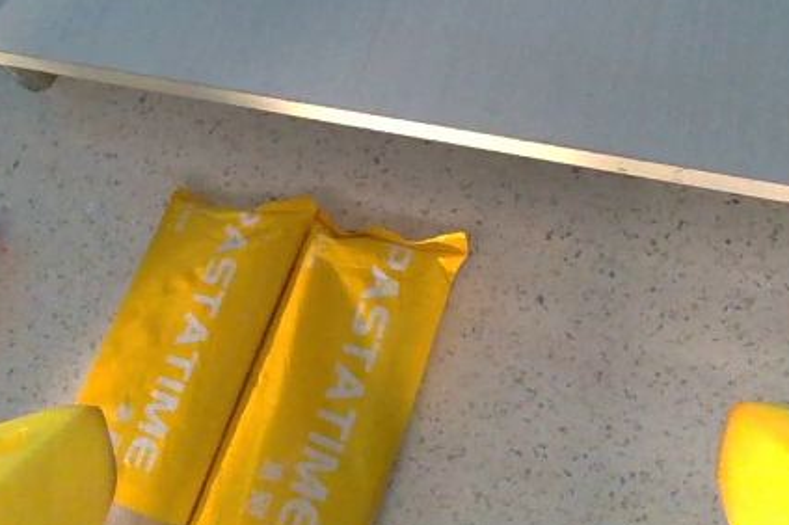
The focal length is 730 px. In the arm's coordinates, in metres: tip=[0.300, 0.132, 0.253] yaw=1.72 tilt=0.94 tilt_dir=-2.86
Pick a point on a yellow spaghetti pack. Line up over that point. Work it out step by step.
Yellow spaghetti pack: pixel (179, 350)
Going straight down, the gripper lands at: (518, 506)
Gap right in the picture: about -0.146 m
Gap up in the picture: about 0.065 m
Picture right, in the arm's axes = (cos(yaw), sin(yaw)) = (cos(1.72), sin(1.72)) = (-0.149, 0.989)
Picture up, in the arm's axes = (-sin(yaw), cos(yaw)) = (-0.989, -0.149)
Move = gap right * picture right + gap up * picture up = -0.146 * (-0.149, 0.989) + 0.065 * (-0.989, -0.149) = (-0.043, -0.154) m
New position = tip + move = (0.300, 0.132) + (-0.043, -0.154) = (0.257, -0.022) m
Length of the move = sqrt((-0.043)^2 + (-0.154)^2) = 0.160 m
Lined up before the move (within 0.02 m)? 0.160 >= 0.02, so no
